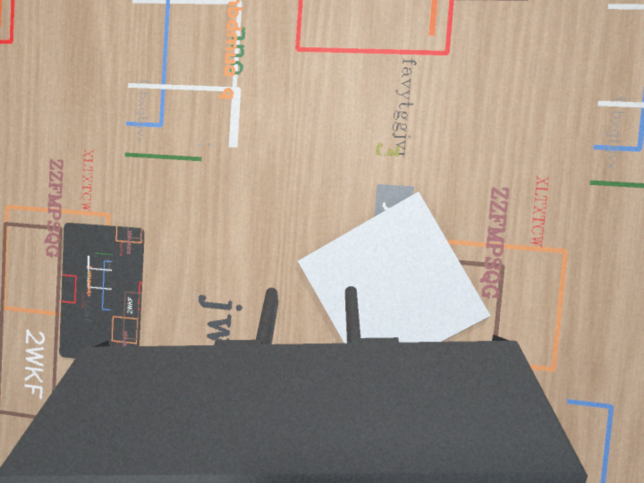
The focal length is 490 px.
Prompt: how far away is the spot at pixel [297, 179] from the tile seen at [396, 277]
(Unit: millimetres)
Response: 81 mm

Prompt: is the camera less than 700 mm away from the tile seen at [396, 277]
Response: yes

Prompt: Is distance camera to the card seen at [100, 286] smaller than 400 mm?
Response: yes

Prompt: The card seen at [100, 286] from the spot at pixel [477, 253], distance? (Unit: millimetres)
Response: 228 mm

